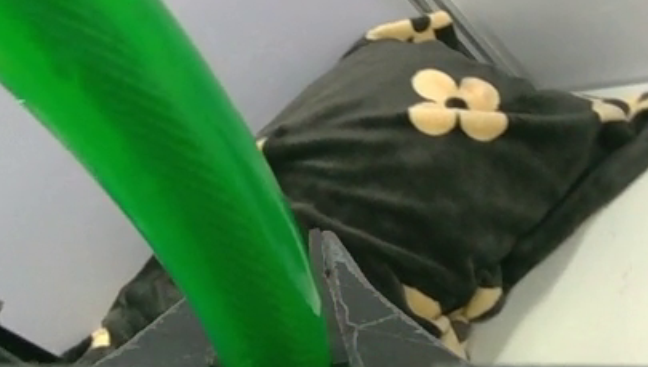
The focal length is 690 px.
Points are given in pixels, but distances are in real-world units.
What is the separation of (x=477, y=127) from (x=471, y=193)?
0.204ft

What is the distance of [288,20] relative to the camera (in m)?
0.853

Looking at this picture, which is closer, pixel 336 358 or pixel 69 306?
pixel 336 358

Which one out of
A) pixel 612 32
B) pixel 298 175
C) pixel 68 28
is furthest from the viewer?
pixel 612 32

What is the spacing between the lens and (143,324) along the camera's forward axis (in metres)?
0.637

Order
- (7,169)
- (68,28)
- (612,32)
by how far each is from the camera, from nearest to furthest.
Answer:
1. (68,28)
2. (7,169)
3. (612,32)

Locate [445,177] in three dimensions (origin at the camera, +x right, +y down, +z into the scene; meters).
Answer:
(0.108, -0.006, 0.630)

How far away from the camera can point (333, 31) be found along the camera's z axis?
2.883ft

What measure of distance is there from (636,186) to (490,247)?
0.150 metres

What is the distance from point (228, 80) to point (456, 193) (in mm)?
332

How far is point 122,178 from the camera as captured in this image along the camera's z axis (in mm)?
62

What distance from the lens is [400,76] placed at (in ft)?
2.280

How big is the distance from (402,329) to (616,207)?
0.618 m

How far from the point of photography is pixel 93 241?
0.765 metres

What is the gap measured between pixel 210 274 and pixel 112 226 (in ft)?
2.430

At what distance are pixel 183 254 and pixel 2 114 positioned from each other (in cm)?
73.5

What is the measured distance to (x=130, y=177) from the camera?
61 millimetres

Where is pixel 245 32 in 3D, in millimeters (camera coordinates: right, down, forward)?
(-96, -182, 830)

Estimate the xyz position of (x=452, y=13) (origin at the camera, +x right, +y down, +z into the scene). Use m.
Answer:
(0.167, -0.223, 0.912)

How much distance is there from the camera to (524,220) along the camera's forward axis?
65.1cm

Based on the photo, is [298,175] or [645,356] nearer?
[645,356]

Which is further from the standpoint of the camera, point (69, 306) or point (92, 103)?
point (69, 306)

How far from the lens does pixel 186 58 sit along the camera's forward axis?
6.1 cm
